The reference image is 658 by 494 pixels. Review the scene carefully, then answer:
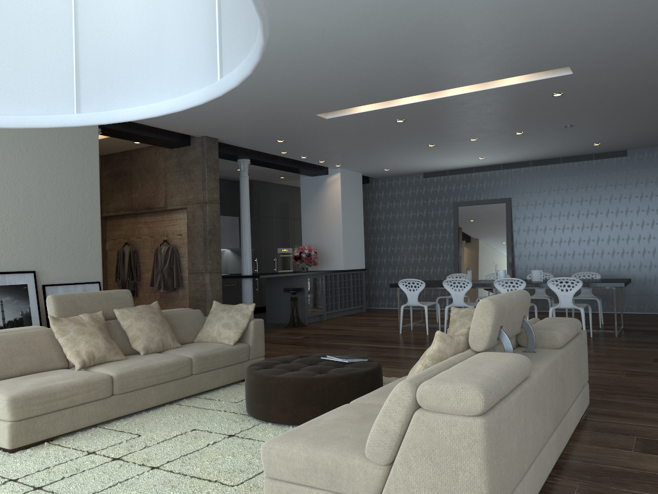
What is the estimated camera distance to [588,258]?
10792 millimetres

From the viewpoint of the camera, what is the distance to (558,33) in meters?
4.81

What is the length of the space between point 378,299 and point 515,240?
3364 millimetres

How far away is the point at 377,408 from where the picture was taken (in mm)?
2909

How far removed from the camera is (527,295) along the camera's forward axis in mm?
3305

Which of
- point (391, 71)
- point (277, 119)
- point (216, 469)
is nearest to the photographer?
point (216, 469)

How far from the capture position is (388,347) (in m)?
7.34

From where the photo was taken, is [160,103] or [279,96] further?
[279,96]

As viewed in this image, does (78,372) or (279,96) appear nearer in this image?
(78,372)

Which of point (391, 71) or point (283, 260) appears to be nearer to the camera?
point (391, 71)

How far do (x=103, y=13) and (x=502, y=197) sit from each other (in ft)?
37.8

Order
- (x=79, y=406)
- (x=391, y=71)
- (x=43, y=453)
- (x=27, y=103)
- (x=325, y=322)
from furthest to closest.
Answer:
(x=325, y=322) > (x=391, y=71) > (x=79, y=406) > (x=43, y=453) > (x=27, y=103)

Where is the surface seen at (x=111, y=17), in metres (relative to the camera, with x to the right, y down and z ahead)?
(-0.31, -0.33, 0.81)

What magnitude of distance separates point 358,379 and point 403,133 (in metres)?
5.29

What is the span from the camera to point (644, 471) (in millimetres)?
2976

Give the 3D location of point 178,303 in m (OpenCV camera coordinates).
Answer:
(-2.27, 0.85, 8.63)

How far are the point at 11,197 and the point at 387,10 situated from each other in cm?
417

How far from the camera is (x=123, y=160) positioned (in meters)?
9.15

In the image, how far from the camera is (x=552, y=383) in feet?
9.79

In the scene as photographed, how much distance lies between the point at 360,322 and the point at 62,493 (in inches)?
303

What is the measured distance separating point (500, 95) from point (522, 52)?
141 centimetres

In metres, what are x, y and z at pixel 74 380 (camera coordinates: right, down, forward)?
(-1.76, 0.92, 3.94)

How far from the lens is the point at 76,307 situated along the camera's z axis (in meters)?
4.71
